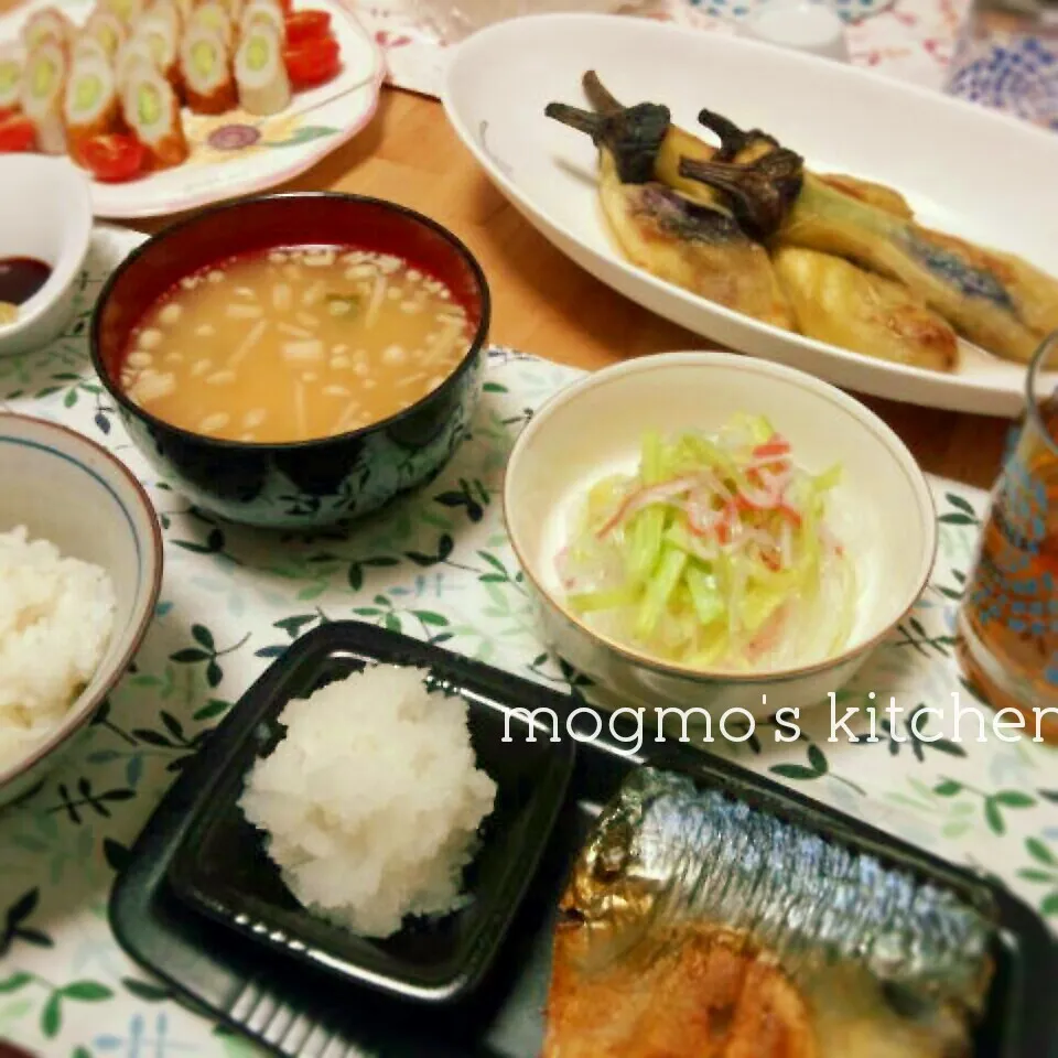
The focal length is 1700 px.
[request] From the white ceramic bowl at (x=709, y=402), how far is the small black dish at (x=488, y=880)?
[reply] The 3D distance between the white ceramic bowl at (x=709, y=402) and the small black dish at (x=488, y=880) comes to 17.1 cm.
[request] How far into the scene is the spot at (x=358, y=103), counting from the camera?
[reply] The estimated depth of the spot at (x=358, y=103) from the camera is 67.7 cm.
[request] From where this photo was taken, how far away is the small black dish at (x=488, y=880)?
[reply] The picture puts the small black dish at (x=488, y=880) at a depth of 42.7 cm.
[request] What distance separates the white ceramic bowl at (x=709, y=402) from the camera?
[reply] From where the picture was taken, the white ceramic bowl at (x=709, y=402) is about 52.1 cm away.
